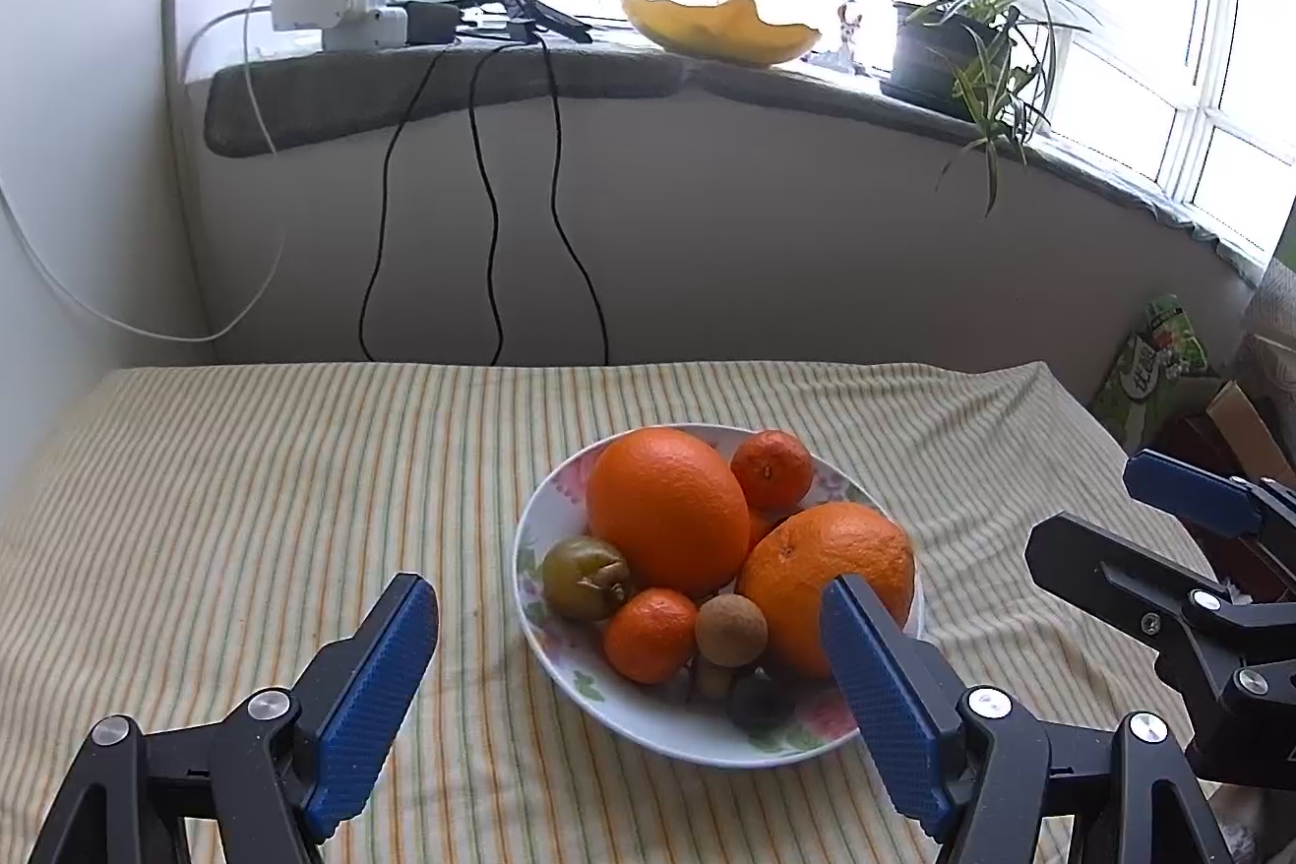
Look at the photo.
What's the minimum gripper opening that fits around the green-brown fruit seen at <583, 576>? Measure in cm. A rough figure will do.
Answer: About 3 centimetres.
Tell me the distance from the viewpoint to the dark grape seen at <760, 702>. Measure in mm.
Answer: About 193 millimetres.
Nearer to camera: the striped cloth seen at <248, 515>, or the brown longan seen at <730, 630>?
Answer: The brown longan.
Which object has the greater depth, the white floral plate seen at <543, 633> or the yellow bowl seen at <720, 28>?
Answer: The yellow bowl.
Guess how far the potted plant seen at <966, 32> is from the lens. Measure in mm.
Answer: About 407 millimetres.
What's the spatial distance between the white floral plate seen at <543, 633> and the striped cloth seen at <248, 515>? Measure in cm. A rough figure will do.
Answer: About 18 centimetres.
